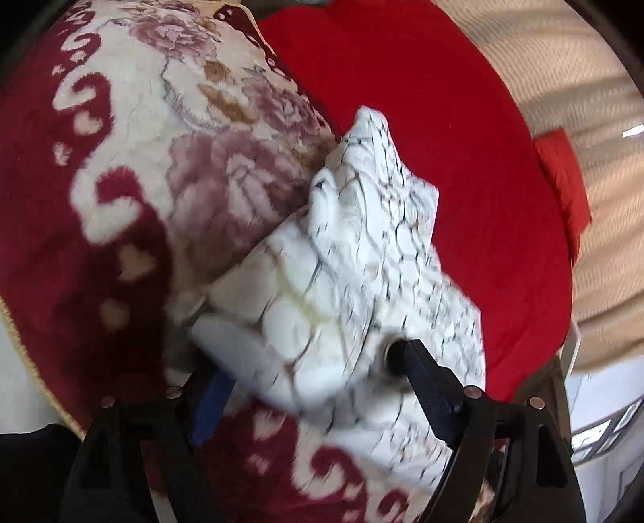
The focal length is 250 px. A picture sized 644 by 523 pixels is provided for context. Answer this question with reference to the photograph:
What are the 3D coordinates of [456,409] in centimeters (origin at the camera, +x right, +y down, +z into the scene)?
(4.5, 4.4, 6.5)

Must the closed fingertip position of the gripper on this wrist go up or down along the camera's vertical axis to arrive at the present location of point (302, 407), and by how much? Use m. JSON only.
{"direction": "down", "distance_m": 0.020}

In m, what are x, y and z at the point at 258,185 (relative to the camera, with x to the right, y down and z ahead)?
(-0.041, -0.061, 0.153)

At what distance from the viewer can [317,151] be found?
0.243 metres

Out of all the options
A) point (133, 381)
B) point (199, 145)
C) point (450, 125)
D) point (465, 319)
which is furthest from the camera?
point (450, 125)

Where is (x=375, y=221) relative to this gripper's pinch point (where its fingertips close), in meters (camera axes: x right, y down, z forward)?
(0.035, -0.071, 0.023)

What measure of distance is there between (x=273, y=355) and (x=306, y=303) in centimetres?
2.4

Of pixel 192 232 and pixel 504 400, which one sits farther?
pixel 504 400

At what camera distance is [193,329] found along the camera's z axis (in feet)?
0.268

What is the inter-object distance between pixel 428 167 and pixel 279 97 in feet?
1.072

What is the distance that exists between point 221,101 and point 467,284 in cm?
55.7

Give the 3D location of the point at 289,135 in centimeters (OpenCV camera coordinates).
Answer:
(-3.1, -13.7, 21.2)

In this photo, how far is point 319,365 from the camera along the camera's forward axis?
0.306ft

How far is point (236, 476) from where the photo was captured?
90 mm

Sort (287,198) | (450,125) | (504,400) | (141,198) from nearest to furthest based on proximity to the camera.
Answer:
(141,198) → (287,198) → (450,125) → (504,400)

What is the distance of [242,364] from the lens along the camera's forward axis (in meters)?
0.082

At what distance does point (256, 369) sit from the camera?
8.3cm

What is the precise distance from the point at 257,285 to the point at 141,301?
5.4cm

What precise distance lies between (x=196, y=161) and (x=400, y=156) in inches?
16.05

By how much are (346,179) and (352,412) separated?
4.99 inches

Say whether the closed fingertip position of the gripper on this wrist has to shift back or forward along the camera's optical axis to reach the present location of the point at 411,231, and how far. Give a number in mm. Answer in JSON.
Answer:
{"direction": "forward", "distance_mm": 98}

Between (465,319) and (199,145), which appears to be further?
(465,319)

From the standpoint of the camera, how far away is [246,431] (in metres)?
0.102

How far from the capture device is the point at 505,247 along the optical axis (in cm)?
48.6

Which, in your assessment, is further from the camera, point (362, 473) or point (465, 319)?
point (465, 319)

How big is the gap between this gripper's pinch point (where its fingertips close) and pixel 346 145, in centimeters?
13.6

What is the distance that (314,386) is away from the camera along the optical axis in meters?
0.093
